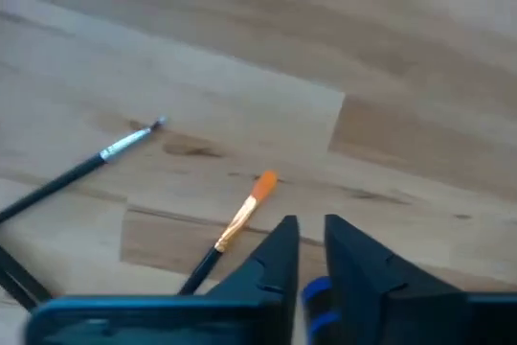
fingertips to the orange-tipped brush near column 264, row 186, forward component along the approach axis only? Report lengths in centimetres. Roughly is fine. 7 cm
What's the horizontal offset of the orange-tipped brush near column 264, row 186 from the tool tip in this view? Report lengths in centimetres. Roughly is fine. left: 2 cm
